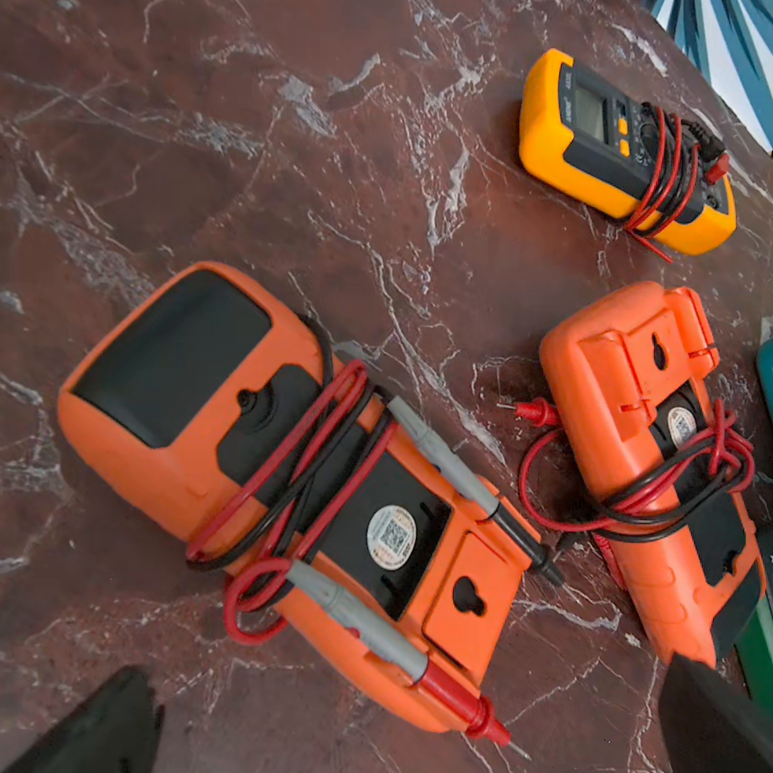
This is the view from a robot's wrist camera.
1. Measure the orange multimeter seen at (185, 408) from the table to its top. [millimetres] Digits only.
50
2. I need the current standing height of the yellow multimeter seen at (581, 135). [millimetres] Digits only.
52
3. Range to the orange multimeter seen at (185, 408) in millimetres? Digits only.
159
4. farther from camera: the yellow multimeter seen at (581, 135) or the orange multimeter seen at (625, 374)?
yellow multimeter
